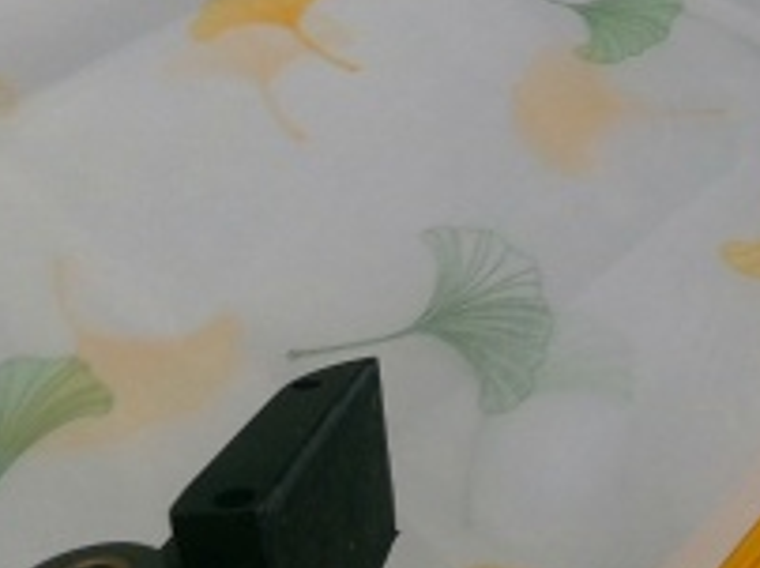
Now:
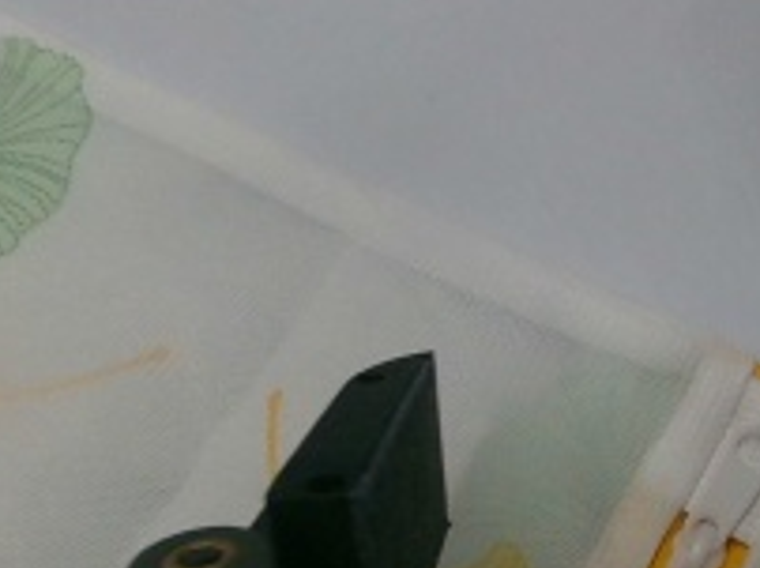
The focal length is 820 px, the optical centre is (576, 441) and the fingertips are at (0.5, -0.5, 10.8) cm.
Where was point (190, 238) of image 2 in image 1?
[734, 67]
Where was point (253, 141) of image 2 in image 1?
out of view
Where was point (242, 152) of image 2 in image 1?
out of view
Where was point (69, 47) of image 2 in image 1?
out of view
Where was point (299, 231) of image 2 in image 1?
out of view
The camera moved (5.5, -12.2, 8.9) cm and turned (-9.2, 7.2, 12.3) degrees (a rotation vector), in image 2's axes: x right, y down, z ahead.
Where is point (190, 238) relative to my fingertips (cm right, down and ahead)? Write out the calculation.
In image 1: (734, 67)
Lens distortion: small
Without the rotation = (734, 67) rotated by (9.2, -7.2, -12.3) degrees = (535, -117)
Parallax in y = -117 - 238 = -355 px
Pixels from centre = -117 - 441 = -558 px
Depth = (focal length * move down - pixels from centre * move ahead) / parallax = (820 * (-12.2) - (-558) * 8.9) / (-355) = (-10004 - (-4966.2)) / (-355) = -5037.8 / (-355) = 14.2 cm
Right of the camera = (x - centre x) * depth / focal length = (190 - 576) * 14.2 / 820 = -6.7 cm
Down from the camera = (y - centre y) * depth / focal length = (238 - 441) * 14.2 / 820 = -3.5 cm
Offset = (right, down, depth) - fingertips = (-6.7, -3.5, 14.2) - (0.5, -0.5, 10.8) = (-7.2, -3.0, 3.4) cm
Between the fingers? no
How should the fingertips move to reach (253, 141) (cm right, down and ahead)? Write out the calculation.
In image 1: out of view, so can't triangulate
Estimated depth: about 14.9 cm
Right of the camera = (x - centre x) * depth / focal length = (253 - 576) * 14.9 / 820 = -5.9 cm
Down from the camera = (y - centre y) * depth / focal length = (141 - 441) * 14.9 / 820 = -5.5 cm
Offset = (right, down, depth) - fingertips = (-5.9, -5.5, 14.9) - (0.5, -0.5, 10.8) = (-6.4, -5.0, 4.1) cm
Between the fingers? no
